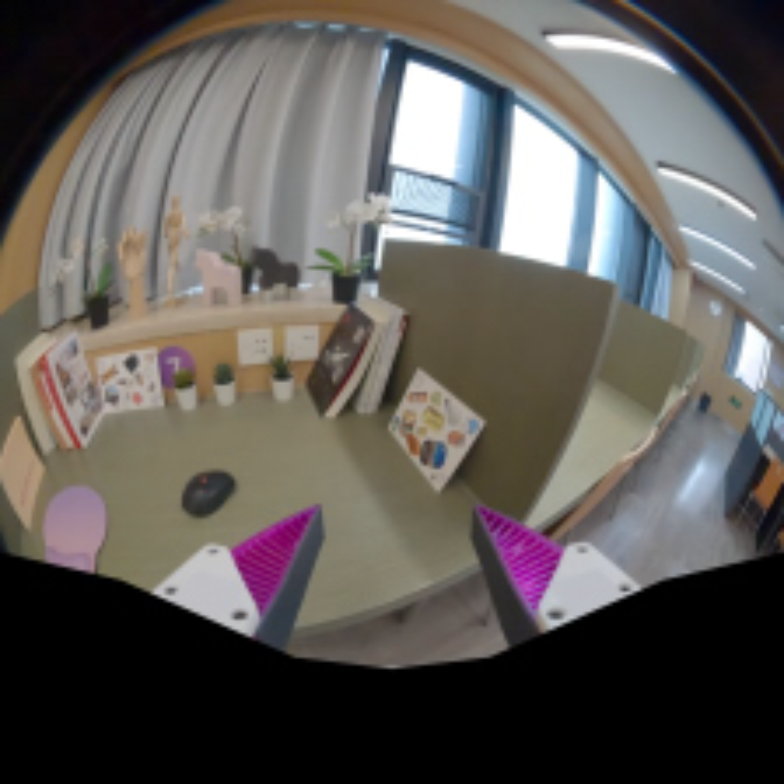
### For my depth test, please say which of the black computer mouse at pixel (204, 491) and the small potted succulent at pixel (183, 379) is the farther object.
the small potted succulent

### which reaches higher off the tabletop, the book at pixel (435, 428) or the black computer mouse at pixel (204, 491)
the book

